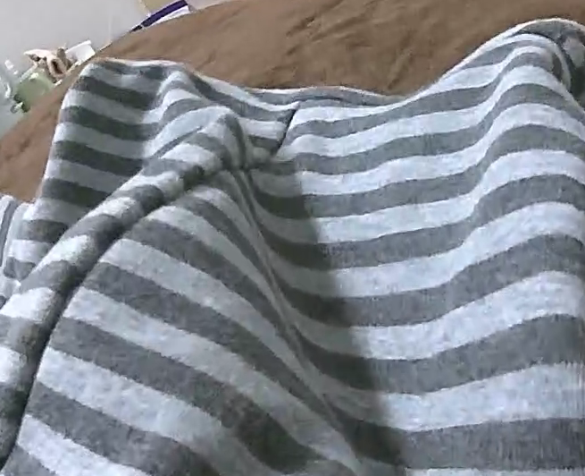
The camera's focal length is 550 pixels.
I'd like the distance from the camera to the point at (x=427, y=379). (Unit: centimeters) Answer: I'd estimate 11.5 cm.
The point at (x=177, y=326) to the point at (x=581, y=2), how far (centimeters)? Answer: I'd say 36.2 cm.
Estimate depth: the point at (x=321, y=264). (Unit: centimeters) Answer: Close to 15.2 cm.
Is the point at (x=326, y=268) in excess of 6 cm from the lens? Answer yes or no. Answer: yes
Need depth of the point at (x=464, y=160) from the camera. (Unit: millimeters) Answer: It's roughly 150 mm from the lens.
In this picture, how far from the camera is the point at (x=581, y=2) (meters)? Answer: 0.327 m from the camera.
